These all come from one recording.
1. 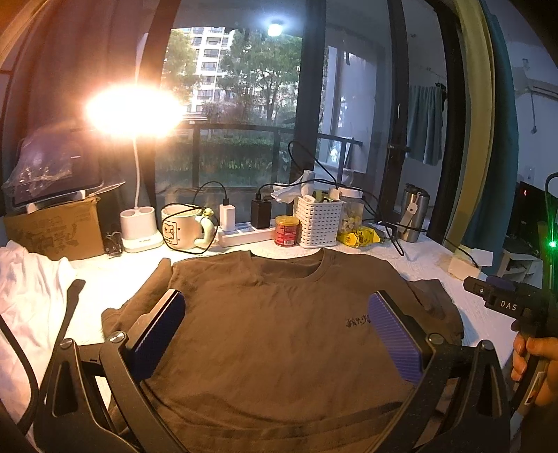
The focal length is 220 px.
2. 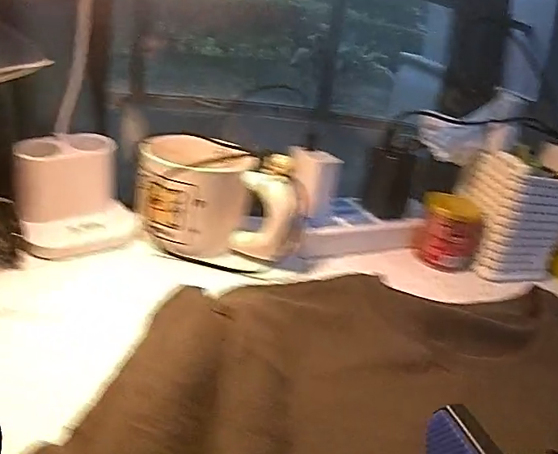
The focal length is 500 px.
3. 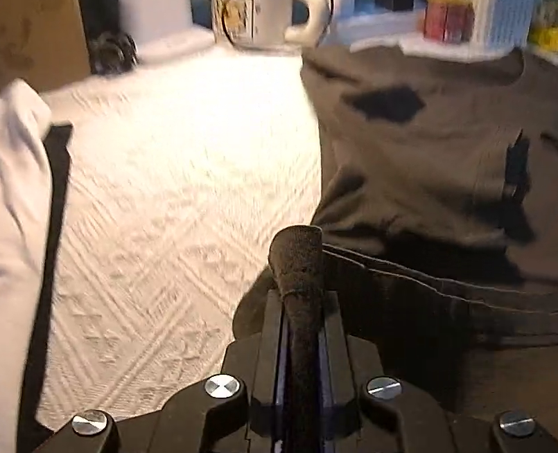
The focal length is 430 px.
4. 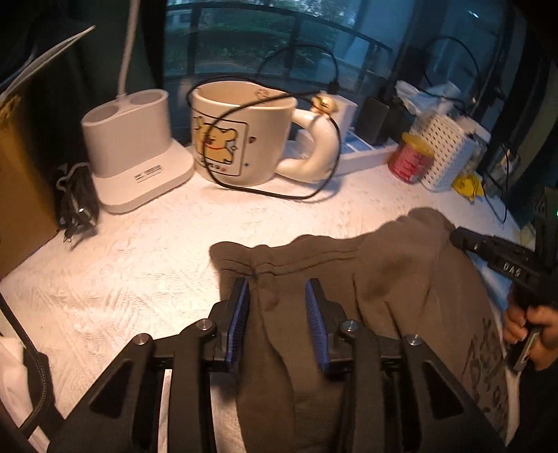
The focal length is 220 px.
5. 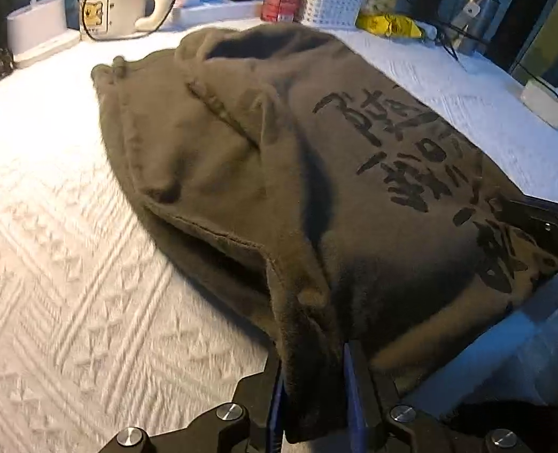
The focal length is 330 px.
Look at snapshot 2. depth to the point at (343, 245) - 18 in
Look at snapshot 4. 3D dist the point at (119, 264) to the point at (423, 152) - 14 in
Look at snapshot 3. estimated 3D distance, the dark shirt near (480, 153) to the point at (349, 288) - 7 in
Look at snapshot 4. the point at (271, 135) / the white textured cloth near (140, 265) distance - 6 in
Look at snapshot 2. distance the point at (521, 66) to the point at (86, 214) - 22 in
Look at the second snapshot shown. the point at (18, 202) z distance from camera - 15 in
